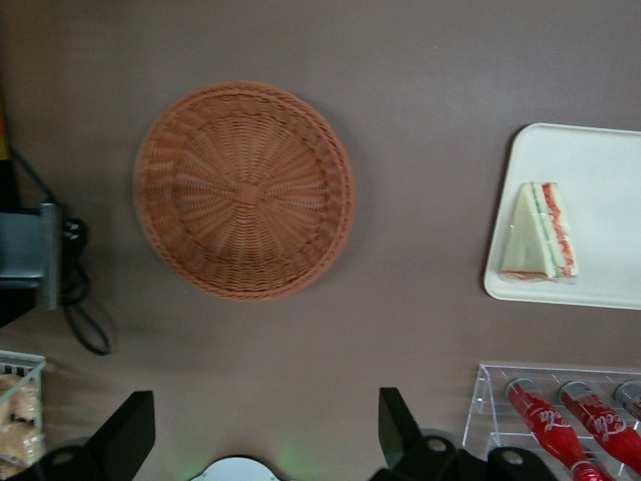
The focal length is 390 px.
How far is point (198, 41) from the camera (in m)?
0.515
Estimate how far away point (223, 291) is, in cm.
56.0
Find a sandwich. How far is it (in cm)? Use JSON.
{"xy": [541, 233], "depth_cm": 52.3}
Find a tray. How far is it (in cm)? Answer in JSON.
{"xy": [601, 170], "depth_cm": 55.9}
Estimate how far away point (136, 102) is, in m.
0.537
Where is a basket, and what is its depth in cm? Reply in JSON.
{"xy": [245, 191], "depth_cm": 55.4}
